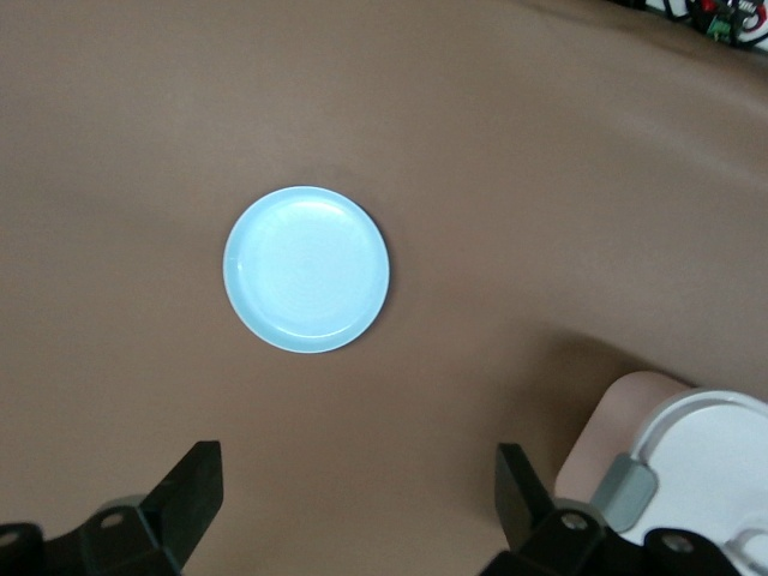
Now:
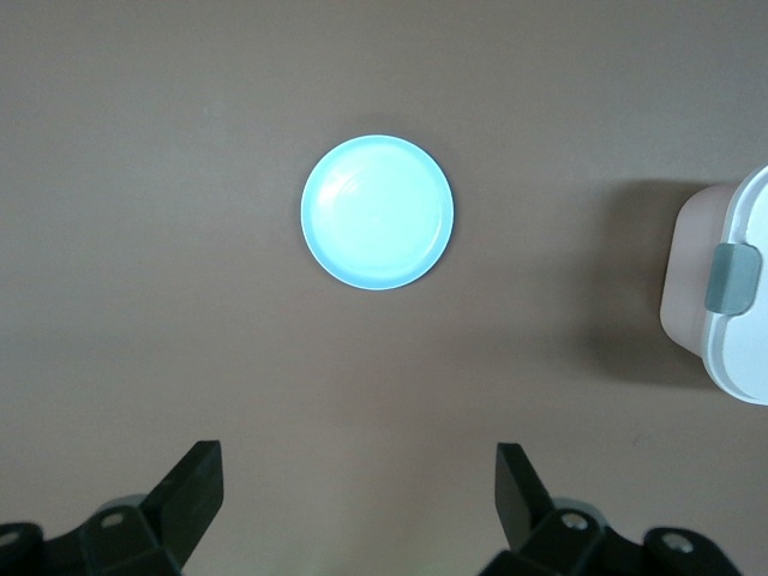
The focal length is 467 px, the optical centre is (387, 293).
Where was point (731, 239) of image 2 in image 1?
[635, 454]
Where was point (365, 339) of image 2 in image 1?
[254, 388]
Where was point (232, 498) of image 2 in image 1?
[64, 497]
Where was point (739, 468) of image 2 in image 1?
out of view
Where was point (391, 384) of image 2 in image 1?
[265, 443]
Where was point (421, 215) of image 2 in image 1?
[353, 288]
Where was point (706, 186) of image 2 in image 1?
[648, 368]
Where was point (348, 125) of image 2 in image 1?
[311, 168]
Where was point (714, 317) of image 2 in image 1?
hidden
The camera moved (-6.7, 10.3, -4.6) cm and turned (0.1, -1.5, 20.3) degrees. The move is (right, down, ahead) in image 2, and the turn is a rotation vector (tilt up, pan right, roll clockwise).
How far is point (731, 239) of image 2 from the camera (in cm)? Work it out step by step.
Same point in image 1: (635, 454)
Lens distortion: small
With the camera's turn undone = (635, 454) rotated by (-0.1, 1.5, -20.3) degrees = (692, 358)
Shift in y = 358 - 239 = 119 px
Pixels from centre = 358 - 293 = 65 px
Depth = (focal length · move down - pixels from centre · move ahead) / shift = (467 · 10.3 - 65 · (-4.6)) / 119 = (4810.1 - (-299)) / 119 = 5109.1 / 119 = 42.9 cm
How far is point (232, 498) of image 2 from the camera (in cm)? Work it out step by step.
Same point in image 1: (64, 497)
Lens distortion: small
With the camera's turn undone = (64, 497) rotated by (-0.1, 1.5, -20.3) degrees = (170, 591)
Shift in y = 591 - 498 = 93 px
Pixels from centre = 591 - 293 = 298 px
Depth = (focal length · move down - pixels from centre · move ahead) / shift = (467 · 10.3 - 298 · (-4.6)) / 93 = (4810.1 - (-1370.8)) / 93 = 6180.9 / 93 = 66.5 cm
